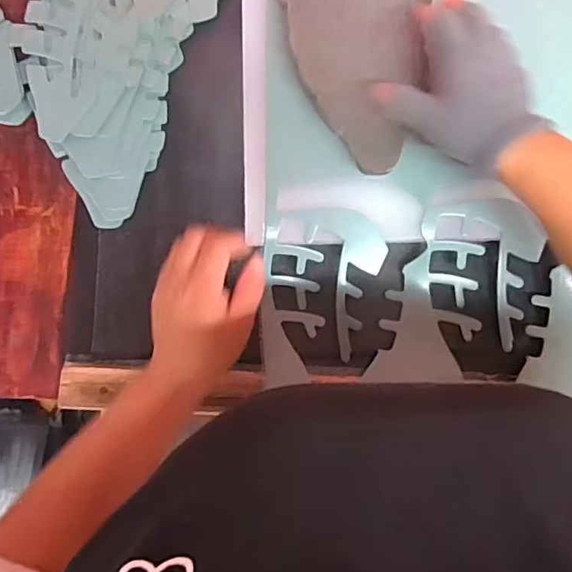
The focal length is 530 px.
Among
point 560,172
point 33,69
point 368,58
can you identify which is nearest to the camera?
point 560,172

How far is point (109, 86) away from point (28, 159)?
0.104 meters

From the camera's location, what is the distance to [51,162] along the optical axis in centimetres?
47.7

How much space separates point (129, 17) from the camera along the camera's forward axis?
1.505 feet

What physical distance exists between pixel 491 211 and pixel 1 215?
16.76 inches

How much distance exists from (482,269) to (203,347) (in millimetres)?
244

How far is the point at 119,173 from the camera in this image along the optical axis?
0.459 meters

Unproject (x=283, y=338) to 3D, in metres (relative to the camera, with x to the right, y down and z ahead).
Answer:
(-0.002, 0.042, 0.452)

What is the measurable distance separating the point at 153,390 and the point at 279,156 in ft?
0.697

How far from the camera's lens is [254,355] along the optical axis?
445 mm

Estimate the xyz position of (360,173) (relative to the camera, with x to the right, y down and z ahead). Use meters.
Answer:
(0.062, -0.096, 0.443)

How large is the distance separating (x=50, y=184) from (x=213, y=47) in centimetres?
19.4

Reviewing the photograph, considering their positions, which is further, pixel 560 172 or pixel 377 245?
pixel 377 245

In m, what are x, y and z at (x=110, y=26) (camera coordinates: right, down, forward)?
(-0.156, -0.232, 0.457)

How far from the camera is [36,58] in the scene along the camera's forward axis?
18.16 inches

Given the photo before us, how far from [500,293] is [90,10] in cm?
43.4

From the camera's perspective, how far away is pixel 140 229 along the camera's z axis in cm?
46.6

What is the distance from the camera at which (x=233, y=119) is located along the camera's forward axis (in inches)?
18.62

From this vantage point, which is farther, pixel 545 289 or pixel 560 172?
pixel 545 289

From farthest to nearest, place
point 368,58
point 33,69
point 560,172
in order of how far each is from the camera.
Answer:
point 33,69 → point 368,58 → point 560,172

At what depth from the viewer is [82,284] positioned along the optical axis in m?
0.465

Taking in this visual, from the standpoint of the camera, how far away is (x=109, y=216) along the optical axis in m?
0.461

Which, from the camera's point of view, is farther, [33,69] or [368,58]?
[33,69]
